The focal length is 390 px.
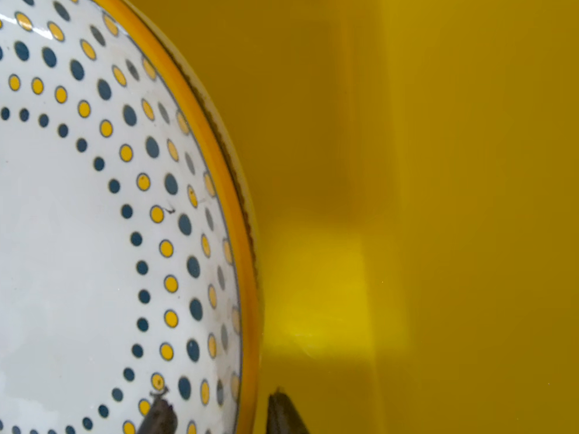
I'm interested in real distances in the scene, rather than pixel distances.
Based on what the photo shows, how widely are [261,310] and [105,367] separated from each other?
7.5 cm

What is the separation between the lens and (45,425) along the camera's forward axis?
0.455ft

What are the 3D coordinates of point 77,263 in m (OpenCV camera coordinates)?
(-0.075, 0.016, 0.129)

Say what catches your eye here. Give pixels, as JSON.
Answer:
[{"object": "yellow bin", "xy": [463, 164]}]

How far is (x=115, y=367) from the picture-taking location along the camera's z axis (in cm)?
13.0

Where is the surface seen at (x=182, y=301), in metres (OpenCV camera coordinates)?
(-0.034, 0.025, 0.119)

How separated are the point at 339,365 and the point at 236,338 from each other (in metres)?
0.069

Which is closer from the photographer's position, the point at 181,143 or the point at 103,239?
the point at 181,143

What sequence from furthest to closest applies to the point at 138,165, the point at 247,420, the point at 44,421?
the point at 44,421 > the point at 138,165 > the point at 247,420

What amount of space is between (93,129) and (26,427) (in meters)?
0.112

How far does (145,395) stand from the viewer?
12.7 cm

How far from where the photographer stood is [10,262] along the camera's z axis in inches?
5.30

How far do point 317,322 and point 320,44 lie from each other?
0.092m

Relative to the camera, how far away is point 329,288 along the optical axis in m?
0.148

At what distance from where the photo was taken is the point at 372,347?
0.492 feet

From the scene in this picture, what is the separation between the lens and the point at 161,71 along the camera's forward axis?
0.279 ft

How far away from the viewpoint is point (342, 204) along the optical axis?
0.466ft
